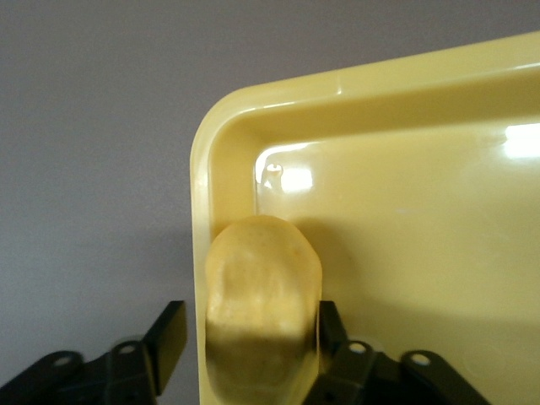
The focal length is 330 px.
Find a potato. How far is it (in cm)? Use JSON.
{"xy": [263, 316], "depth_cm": 13.4}
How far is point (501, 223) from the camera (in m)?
0.145
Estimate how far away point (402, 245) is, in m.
0.162
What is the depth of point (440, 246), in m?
0.155
